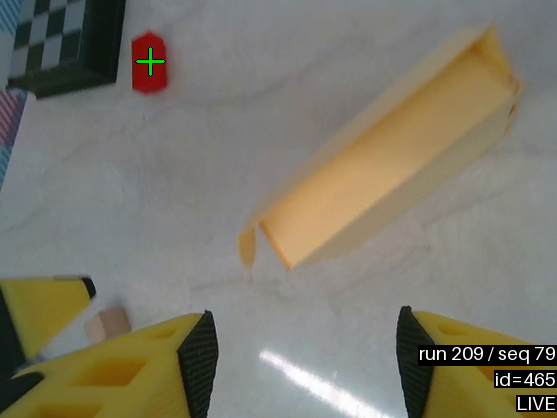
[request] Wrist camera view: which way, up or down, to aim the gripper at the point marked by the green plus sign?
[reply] up
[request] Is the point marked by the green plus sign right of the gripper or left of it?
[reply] left
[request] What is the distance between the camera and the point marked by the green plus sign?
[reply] 0.413 metres
